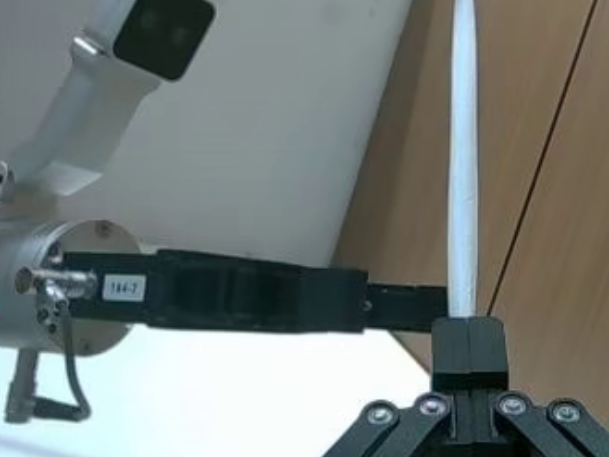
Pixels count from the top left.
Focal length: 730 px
Distance of the surface at 282,396 from camera < 38 cm? Return JSON.
Answer: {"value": false}
Distance of the surface at 234,150 from camera < 190 cm? Return JSON.
Answer: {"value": true}
Distance of the surface at 569,36 from camera < 100 cm? Return JSON.
Answer: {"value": true}
Distance of the surface at 254,73 from camera < 50 cm? Return JSON.
Answer: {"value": false}
Distance of the surface at 258,115 from camera < 40 cm? Return JSON.
Answer: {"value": false}
Distance of the surface at 424,169 from camera < 200 cm? Return JSON.
Answer: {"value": true}
Depth reading at the surface at 519,123 in centimeters? Return JSON.
Answer: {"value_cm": 74.4}
Between the surface at 258,115 and the surface at 424,169, how far is it in centimeters? Return JSON.
Answer: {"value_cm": 25.3}
